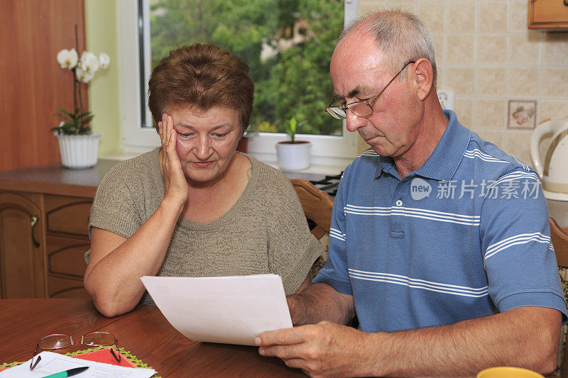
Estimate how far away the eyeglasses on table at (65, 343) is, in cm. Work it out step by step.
Endpoints: (32, 356), (118, 349)
True size ≈ 16.1 cm
Size in pixels = √((118 − 32)² + (356 − 349)²) = 86 px
Focal length ≈ 590 px
Depth = focal length × true size ÷ size in pixels = 590 × 16.1 ÷ 86 = 110.5 cm
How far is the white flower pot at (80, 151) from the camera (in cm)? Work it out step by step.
Endpoints: (55, 136), (100, 136)
True size ≈ 19.4 cm
Size in pixels = 100 − 55 = 45 px
Depth = focal length × true size ÷ size in pixels = 590 × 19.4 ÷ 45 = 254.4 cm
